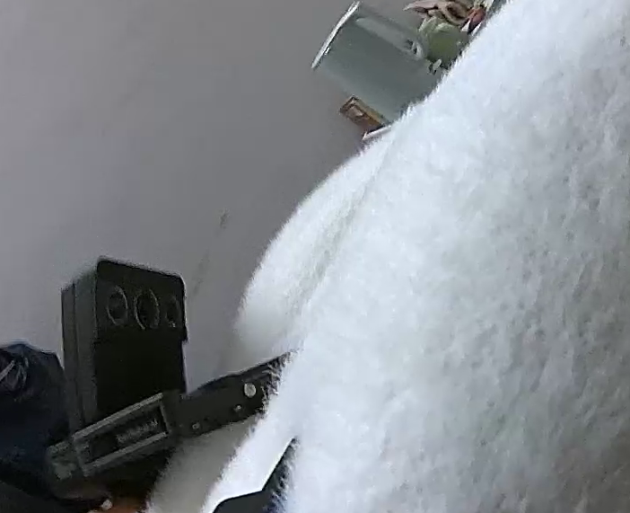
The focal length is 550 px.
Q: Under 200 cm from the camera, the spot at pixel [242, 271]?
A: Yes.
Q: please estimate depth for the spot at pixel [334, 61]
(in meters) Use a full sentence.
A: The distance from the camera to the spot at pixel [334, 61] is 1.061 m.
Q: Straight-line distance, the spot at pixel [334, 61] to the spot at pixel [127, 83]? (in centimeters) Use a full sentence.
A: Taking depth into account, the spot at pixel [334, 61] and the spot at pixel [127, 83] are 52.6 cm apart.
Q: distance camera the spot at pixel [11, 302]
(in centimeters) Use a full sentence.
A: In camera coordinates, the spot at pixel [11, 302] has a depth of 126.0 cm.
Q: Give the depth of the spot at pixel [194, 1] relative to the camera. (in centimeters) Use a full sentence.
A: The distance from the camera to the spot at pixel [194, 1] is 123.1 cm.
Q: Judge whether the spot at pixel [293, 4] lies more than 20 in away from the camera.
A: Yes.
